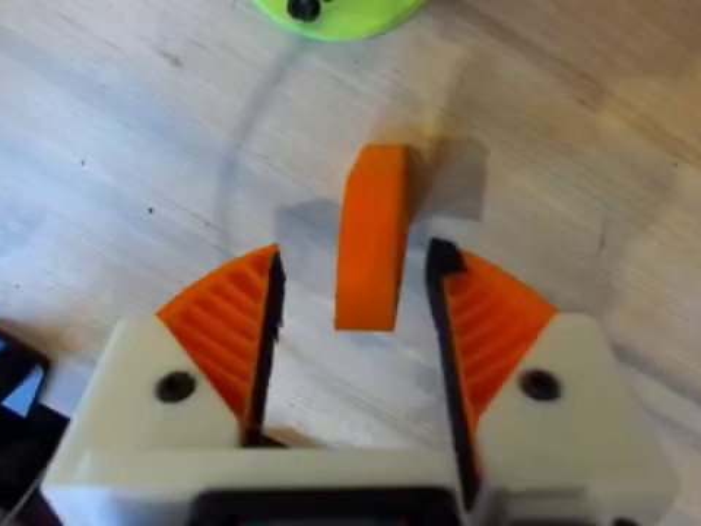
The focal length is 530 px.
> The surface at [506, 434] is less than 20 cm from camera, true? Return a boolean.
true
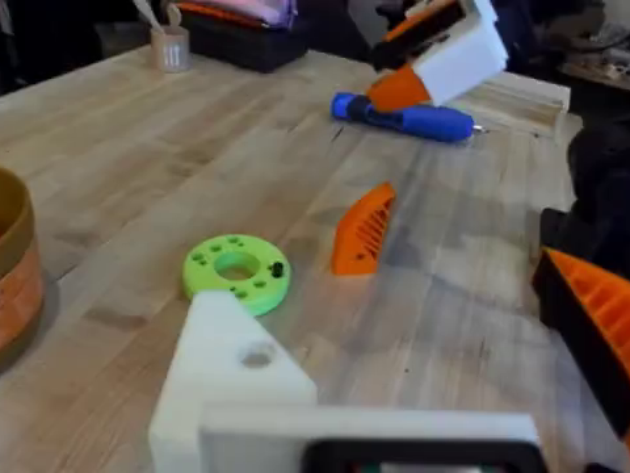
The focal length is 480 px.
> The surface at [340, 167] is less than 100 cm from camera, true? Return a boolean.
true
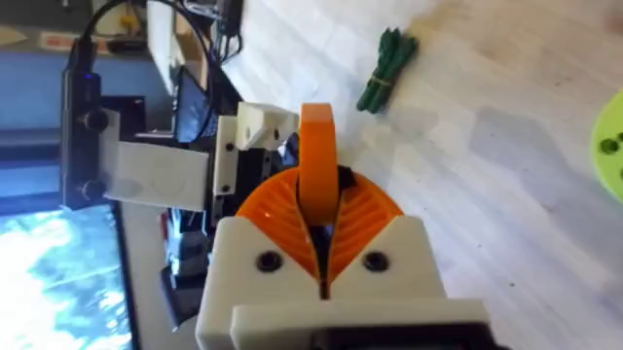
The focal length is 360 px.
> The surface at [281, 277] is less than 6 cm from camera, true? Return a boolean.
false
